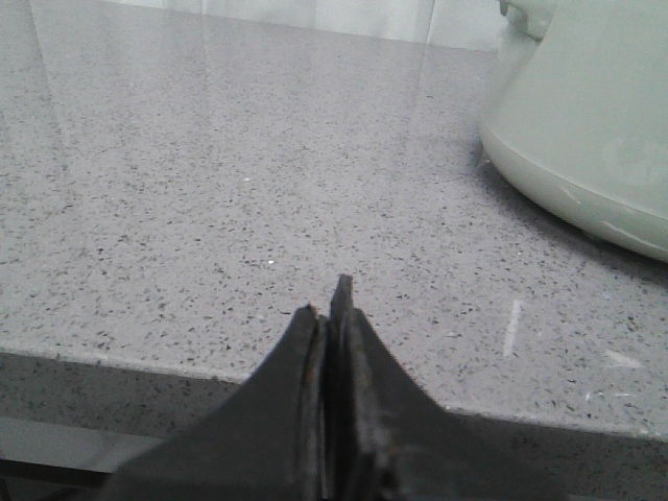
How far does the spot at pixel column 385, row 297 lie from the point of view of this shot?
224 mm
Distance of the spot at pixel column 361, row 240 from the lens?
262 mm
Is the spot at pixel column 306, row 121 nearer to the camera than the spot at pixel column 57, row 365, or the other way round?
the spot at pixel column 57, row 365
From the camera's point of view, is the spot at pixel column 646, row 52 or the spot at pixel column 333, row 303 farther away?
the spot at pixel column 646, row 52
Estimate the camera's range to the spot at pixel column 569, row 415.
178 mm
